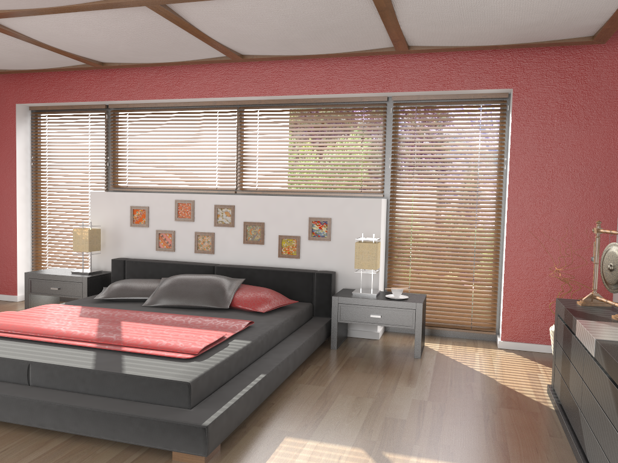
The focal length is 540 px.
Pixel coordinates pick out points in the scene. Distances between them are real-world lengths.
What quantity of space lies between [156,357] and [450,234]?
277 centimetres

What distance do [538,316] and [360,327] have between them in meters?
1.44

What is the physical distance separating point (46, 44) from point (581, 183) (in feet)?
14.3

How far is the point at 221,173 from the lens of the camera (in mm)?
5206

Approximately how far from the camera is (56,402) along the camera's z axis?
8.33 ft

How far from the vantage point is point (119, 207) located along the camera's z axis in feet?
17.1

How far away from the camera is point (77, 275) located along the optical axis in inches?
195

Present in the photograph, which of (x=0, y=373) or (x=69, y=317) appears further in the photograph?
(x=69, y=317)

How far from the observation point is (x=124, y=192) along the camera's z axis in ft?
18.2

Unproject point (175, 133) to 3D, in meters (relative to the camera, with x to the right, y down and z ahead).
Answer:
(-1.33, -0.98, 5.34)

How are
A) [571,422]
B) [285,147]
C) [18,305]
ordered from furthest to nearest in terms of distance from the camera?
[18,305] > [285,147] > [571,422]

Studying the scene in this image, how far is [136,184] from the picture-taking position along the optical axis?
5458 millimetres

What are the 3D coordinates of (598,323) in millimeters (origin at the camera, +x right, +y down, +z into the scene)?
(1419, 451, 2625)

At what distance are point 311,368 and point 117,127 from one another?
132 inches

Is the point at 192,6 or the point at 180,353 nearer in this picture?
the point at 180,353

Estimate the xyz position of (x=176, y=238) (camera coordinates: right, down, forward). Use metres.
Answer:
(-1.25, 0.07, 5.06)

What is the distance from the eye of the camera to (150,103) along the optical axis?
5.35 meters

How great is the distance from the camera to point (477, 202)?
4611 millimetres

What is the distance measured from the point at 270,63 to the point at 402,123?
4.27ft

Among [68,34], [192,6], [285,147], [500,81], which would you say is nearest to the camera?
[192,6]

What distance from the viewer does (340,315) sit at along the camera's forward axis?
165 inches

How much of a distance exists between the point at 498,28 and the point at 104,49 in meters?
2.94

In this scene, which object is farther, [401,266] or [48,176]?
[48,176]
